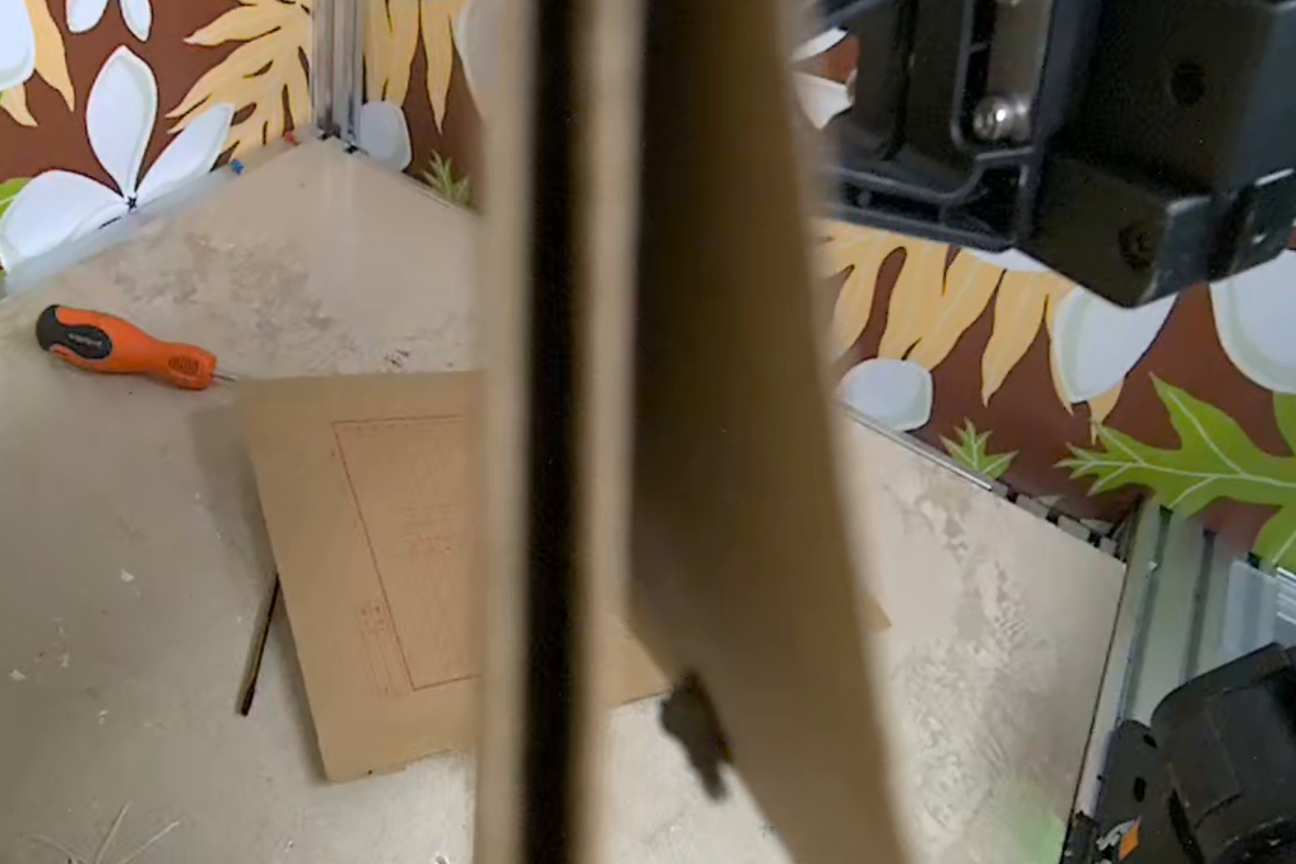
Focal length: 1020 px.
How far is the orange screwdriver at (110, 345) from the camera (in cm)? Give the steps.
Real size ≈ 11.1 cm
Edges: (37, 327), (217, 372)
Size in the image = √((217 − 37)² + (372 − 327)²) = 186 px
Depth = focal length × real size ÷ size in the image = 1020 × 11.1 ÷ 186 = 60.9 cm
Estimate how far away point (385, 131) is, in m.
0.946
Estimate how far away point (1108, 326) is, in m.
0.675
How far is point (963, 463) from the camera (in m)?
0.790
